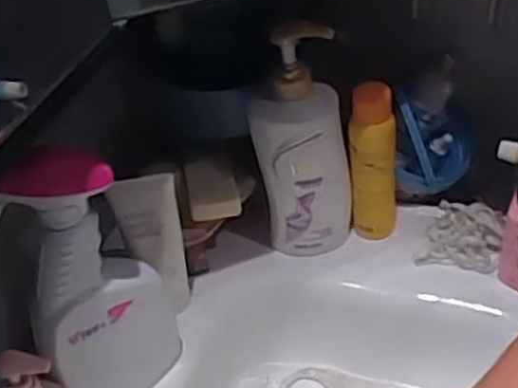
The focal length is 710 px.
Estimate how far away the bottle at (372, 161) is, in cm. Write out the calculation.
Opposite edges: (372, 81), (372, 239)
Physical size ≈ 15.6 cm
Size in pixels = 239 − 81 = 158 px
Distance = focal length × physical size ÷ size in pixels = 710 × 15.6 ÷ 158 = 70.1 cm
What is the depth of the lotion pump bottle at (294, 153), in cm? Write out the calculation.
Opposite edges: (285, 25), (312, 256)
Physical size ≈ 21.6 cm
Size in pixels = √((312 − 285)² + (256 − 25)²) = 233 px
Distance = focal length × physical size ÷ size in pixels = 710 × 21.6 ÷ 233 = 65.8 cm
